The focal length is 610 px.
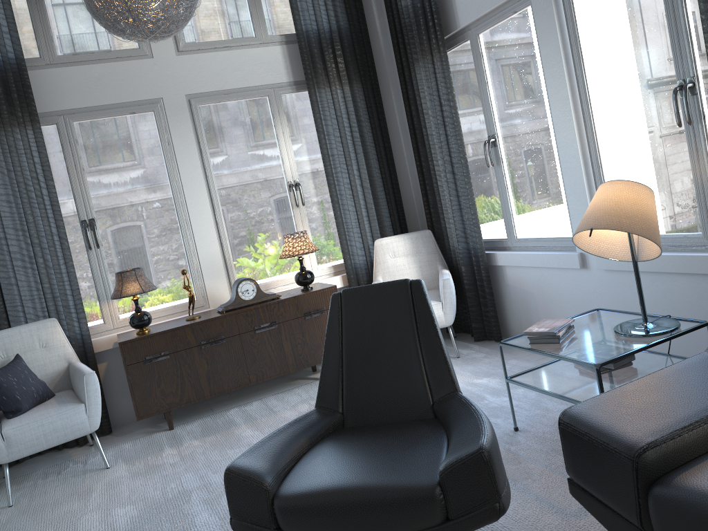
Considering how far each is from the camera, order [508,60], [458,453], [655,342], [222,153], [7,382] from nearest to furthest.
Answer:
1. [458,453]
2. [655,342]
3. [7,382]
4. [508,60]
5. [222,153]

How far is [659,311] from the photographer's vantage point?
2985 millimetres

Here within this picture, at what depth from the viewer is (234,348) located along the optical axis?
3840 millimetres

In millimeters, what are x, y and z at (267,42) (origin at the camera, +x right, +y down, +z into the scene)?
(-625, -1440, 4446)

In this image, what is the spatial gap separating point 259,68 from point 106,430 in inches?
105

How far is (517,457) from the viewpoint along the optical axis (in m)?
2.47

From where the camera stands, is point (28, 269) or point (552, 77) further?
point (28, 269)

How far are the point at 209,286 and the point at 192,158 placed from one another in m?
0.90

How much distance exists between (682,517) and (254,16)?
4029mm

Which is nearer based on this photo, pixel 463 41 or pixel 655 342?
pixel 655 342

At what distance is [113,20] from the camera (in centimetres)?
258

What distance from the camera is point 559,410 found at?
9.34 feet

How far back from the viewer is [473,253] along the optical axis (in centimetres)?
417

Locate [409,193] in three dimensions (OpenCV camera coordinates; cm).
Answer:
(44, -37, 488)

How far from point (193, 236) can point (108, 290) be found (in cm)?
66

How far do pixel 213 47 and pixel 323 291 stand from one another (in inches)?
74.0

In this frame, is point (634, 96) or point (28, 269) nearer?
point (634, 96)

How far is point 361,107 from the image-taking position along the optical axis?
457 cm

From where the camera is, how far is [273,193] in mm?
4475

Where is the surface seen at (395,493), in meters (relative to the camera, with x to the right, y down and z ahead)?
(0.11, 0.69, 1.68)

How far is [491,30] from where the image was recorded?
3762 millimetres

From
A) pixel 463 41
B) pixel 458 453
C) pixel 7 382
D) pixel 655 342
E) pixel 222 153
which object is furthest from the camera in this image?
pixel 222 153

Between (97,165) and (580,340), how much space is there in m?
3.16
